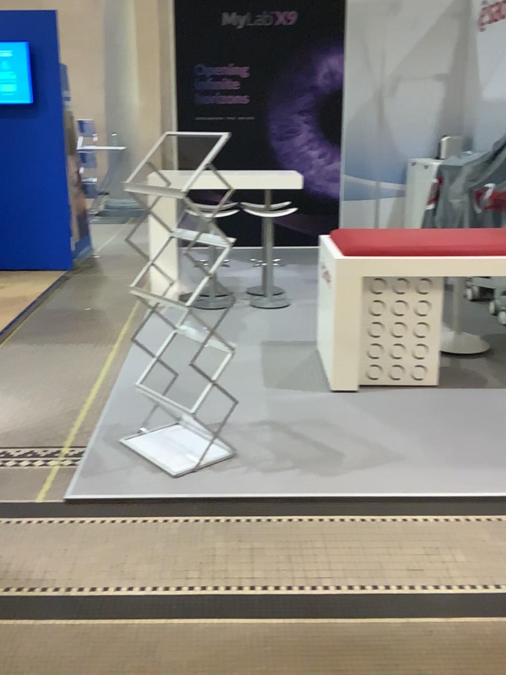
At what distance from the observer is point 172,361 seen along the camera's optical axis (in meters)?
3.71

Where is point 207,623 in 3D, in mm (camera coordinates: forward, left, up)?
(2295, 137, -858)

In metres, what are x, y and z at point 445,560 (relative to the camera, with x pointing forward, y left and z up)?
(2.63, -0.66, -0.76)

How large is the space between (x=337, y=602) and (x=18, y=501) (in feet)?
4.43

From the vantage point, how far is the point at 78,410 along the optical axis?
153 inches

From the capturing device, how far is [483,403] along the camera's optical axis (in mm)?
3982

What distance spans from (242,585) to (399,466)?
3.59ft

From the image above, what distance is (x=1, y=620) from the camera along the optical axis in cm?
230

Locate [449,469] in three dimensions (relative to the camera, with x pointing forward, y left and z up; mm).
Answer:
(3259, -841, -566)

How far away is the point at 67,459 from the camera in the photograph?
3.35 meters

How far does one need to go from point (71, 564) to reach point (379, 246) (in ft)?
7.77

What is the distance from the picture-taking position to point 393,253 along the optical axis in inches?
158

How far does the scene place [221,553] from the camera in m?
2.65

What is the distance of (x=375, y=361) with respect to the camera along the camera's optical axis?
13.8 ft

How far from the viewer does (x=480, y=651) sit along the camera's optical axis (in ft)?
7.21

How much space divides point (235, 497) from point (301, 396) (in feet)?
3.71
